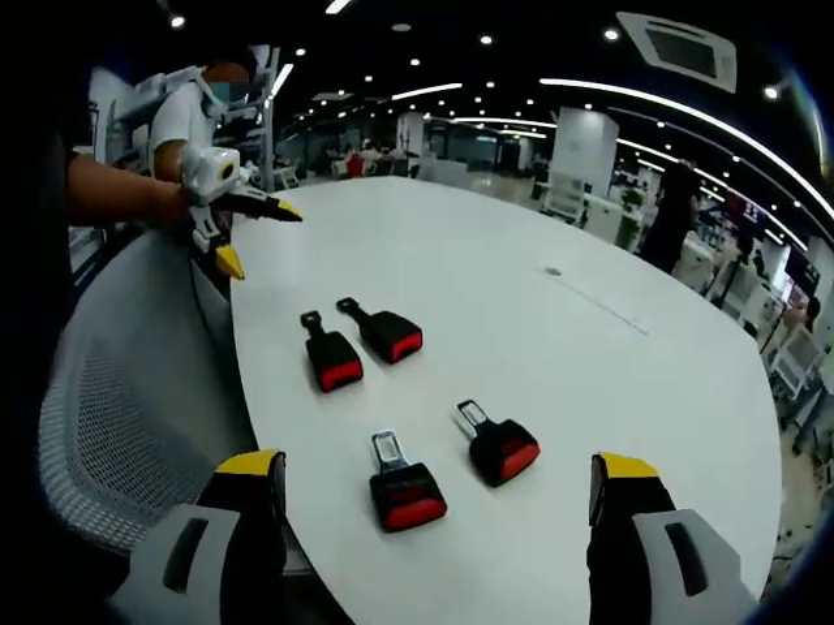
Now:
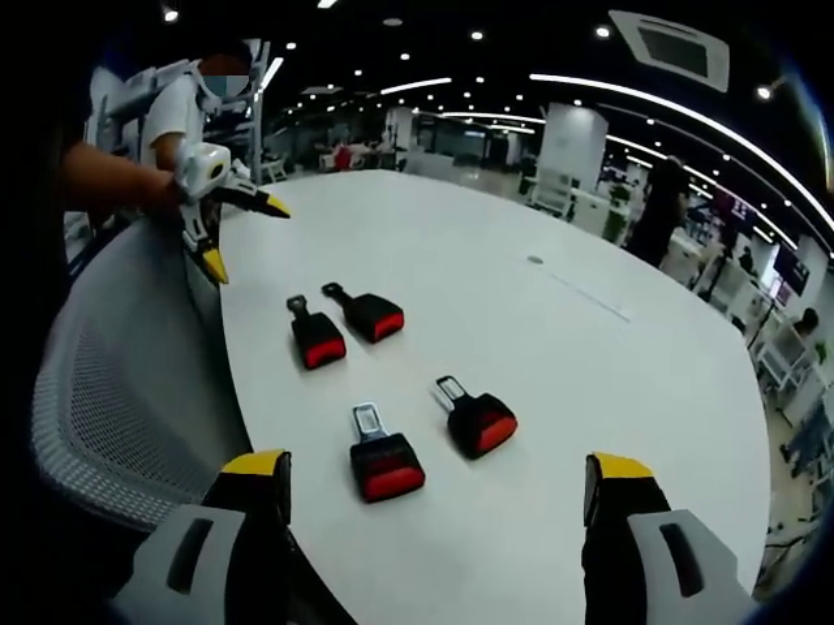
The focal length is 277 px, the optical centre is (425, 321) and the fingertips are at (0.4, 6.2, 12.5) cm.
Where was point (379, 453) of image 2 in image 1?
[400, 484]
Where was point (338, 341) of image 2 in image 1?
[354, 363]
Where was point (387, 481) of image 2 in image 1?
[408, 511]
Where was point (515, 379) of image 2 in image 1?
[535, 400]
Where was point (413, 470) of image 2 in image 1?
[435, 501]
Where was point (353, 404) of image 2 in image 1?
[372, 431]
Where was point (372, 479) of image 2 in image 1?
[392, 510]
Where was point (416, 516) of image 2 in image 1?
[437, 545]
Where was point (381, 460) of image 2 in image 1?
[402, 490]
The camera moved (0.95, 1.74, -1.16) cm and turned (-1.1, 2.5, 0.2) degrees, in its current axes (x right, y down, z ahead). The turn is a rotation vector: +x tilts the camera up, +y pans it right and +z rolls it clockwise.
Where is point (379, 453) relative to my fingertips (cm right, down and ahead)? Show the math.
Same point in image 1: (400, 484)
Lens distortion: too large to triangulate
Depth ≈ 19.7 cm
Right of the camera ≈ -3.6 cm
Down from the camera ≈ 10.3 cm
Offset = (right, down, depth) − fingertips = (-3.6, 10.3, 19.7) − (0.4, 6.2, 12.5) = (-4.0, 4.1, 7.2) cm
Between the fingers? no
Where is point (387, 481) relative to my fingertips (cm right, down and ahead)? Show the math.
Same point in image 1: (408, 511)
Lens distortion: too large to triangulate
Depth ≈ 18.3 cm
Right of the camera ≈ -2.8 cm
Down from the camera ≈ 12.1 cm
Offset = (right, down, depth) − fingertips = (-2.8, 12.1, 18.3) − (0.4, 6.2, 12.5) = (-3.2, 5.9, 5.8) cm
Between the fingers? no
